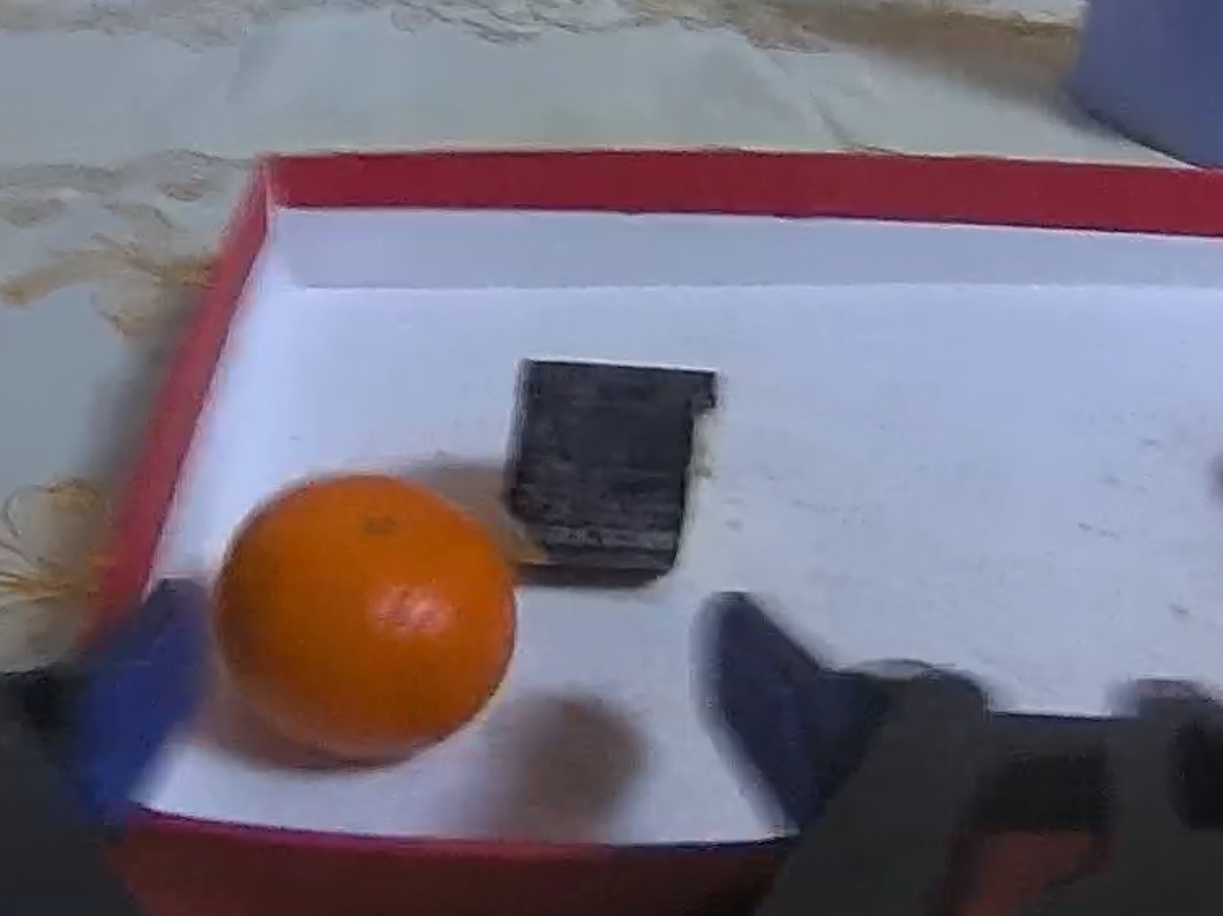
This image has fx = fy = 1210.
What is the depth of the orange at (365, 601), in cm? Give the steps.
True size: about 4.0 cm
Opposite edges: (365, 475), (365, 759)
Size in the image = 759 - 475 = 284 px
Distance from the camera = focal length * true size / size in the image = 1210 * 4.0 / 284 = 17.0 cm
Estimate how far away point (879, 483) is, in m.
0.225
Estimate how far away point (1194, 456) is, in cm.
23.0
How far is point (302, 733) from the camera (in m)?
0.158
